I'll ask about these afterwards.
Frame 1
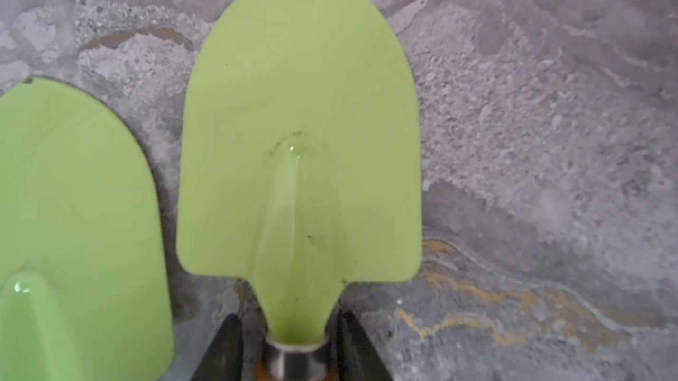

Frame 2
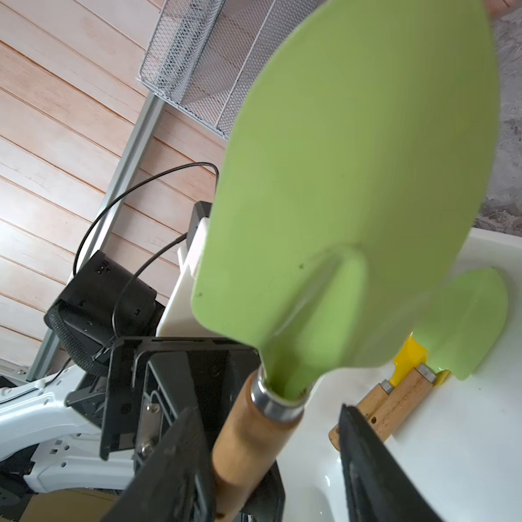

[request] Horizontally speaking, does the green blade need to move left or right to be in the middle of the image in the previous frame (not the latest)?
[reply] right
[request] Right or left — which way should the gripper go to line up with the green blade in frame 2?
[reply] right
